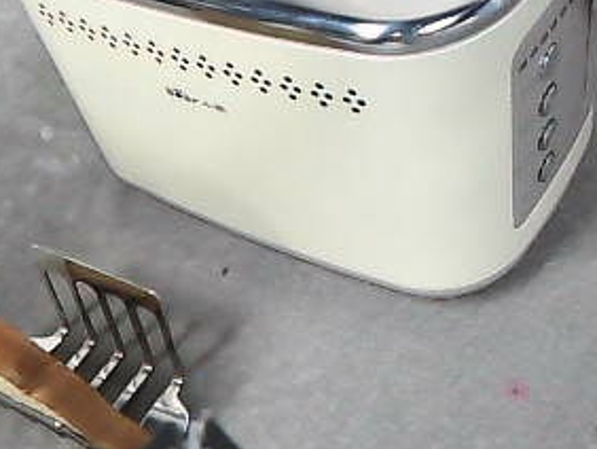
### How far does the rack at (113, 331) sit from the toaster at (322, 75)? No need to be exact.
20 cm

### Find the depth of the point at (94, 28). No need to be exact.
42 cm

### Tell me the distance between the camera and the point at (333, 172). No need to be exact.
41 cm

